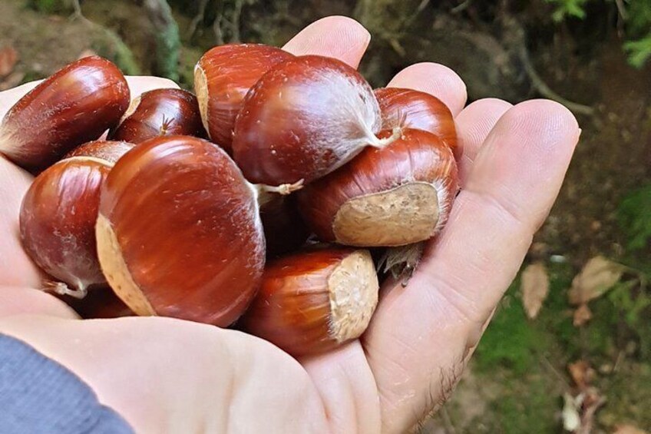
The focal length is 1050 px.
In reality, the shiny brown chestnut seen at (180,231) is 3.3cm wide.
From the lens, the shiny brown chestnut seen at (180,231) is about 17.4cm away.
